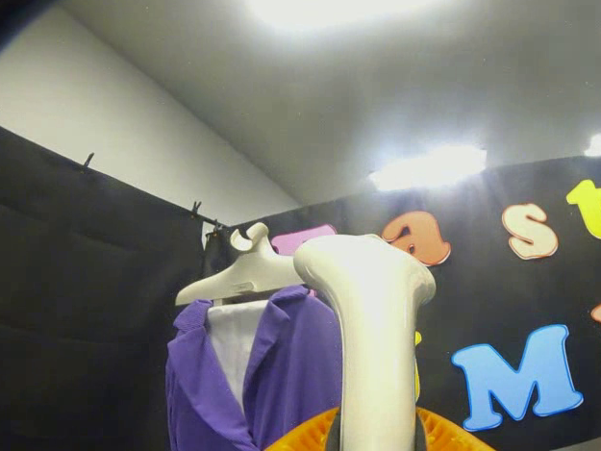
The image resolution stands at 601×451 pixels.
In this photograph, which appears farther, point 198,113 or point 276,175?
point 276,175

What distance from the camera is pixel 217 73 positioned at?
6.821ft

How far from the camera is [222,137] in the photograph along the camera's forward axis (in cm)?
278.5

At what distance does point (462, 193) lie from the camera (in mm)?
1034

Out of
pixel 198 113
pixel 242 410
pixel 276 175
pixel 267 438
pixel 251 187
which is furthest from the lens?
pixel 276 175

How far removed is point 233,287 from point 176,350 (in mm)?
151

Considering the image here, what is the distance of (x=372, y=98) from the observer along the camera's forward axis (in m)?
2.308

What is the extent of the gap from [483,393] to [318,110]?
8.185 ft

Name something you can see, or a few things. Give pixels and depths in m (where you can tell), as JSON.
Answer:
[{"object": "cream-white garment steamer", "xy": [371, 364], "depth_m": 0.109}, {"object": "purple shirt", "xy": [249, 384], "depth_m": 0.356}, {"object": "white hanger", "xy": [245, 273]}]

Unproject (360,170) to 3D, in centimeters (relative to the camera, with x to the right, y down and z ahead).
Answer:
(59.9, -67.0, 323.6)

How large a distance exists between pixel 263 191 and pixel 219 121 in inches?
37.91

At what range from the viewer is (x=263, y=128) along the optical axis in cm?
269.6

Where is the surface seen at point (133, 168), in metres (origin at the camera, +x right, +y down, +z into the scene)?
(-1.012, -0.415, 1.670)

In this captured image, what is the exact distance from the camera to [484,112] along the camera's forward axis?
2.216m

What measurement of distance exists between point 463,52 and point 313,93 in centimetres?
117.9

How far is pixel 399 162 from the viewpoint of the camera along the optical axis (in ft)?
10.024

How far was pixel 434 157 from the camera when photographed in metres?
2.871

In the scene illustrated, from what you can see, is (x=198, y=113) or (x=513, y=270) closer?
(x=513, y=270)
